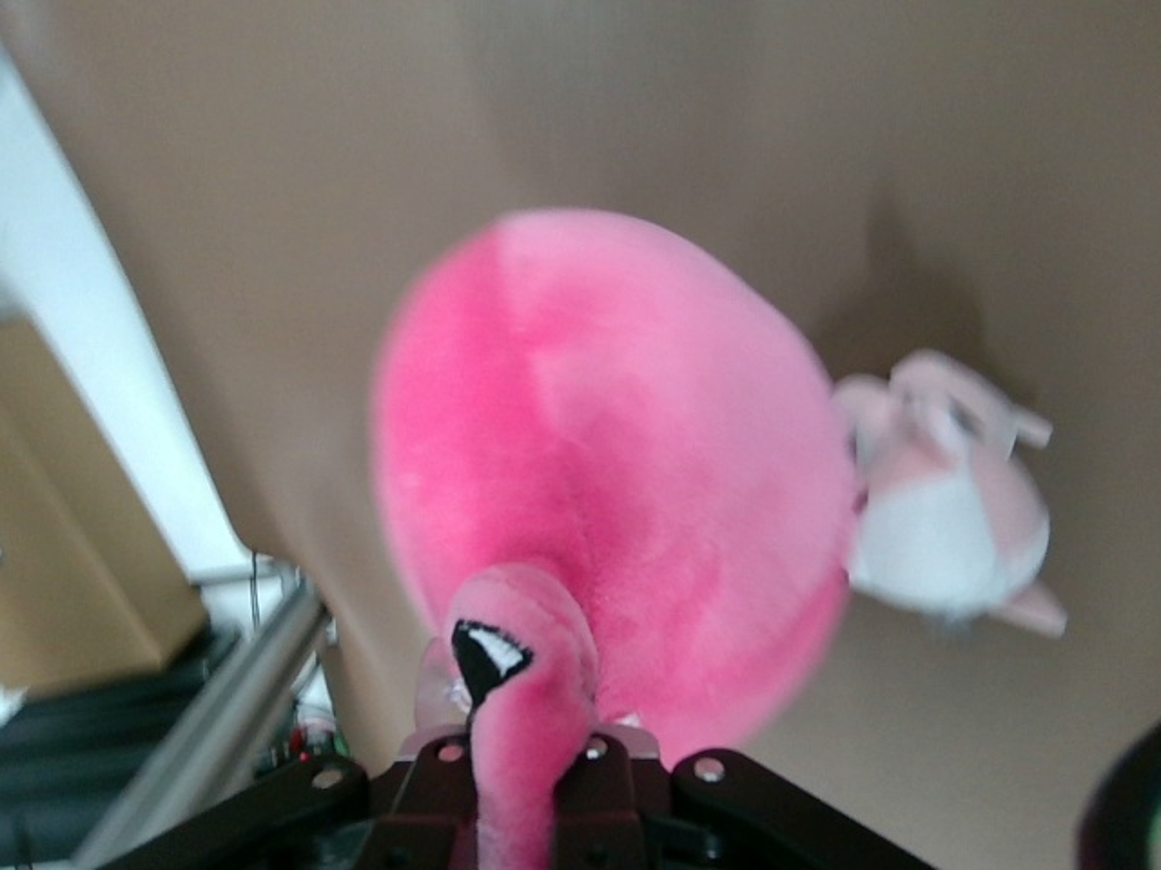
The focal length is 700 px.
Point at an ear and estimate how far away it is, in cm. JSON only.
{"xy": [873, 405], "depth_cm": 45.3}
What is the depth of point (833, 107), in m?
0.422
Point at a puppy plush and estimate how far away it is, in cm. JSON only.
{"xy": [947, 502], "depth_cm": 36.5}
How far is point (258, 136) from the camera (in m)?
0.447
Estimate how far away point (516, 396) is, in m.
0.171
